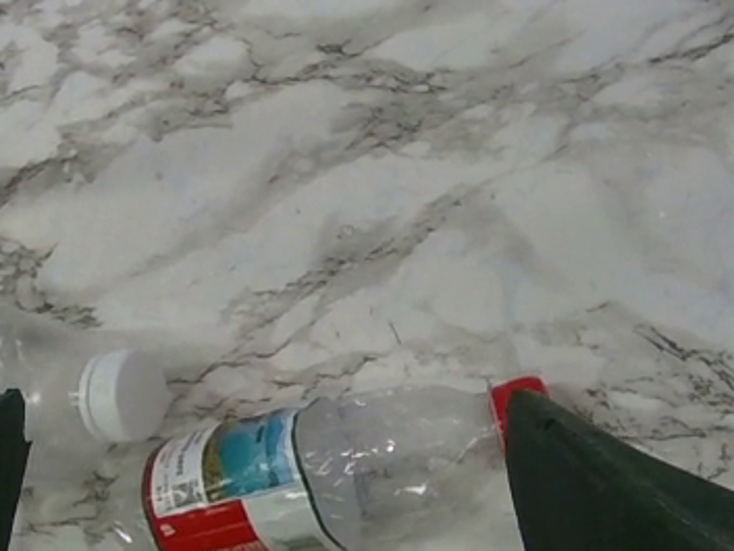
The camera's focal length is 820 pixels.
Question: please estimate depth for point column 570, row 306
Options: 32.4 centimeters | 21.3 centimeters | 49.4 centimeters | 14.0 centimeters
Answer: 32.4 centimeters

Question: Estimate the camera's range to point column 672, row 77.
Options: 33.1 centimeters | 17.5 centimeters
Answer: 33.1 centimeters

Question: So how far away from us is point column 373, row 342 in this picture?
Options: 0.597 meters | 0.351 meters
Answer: 0.351 meters

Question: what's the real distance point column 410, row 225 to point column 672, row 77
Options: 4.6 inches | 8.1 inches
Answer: 4.6 inches

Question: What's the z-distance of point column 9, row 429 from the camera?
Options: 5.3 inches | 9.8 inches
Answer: 5.3 inches

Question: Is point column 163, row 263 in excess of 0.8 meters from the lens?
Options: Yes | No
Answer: No

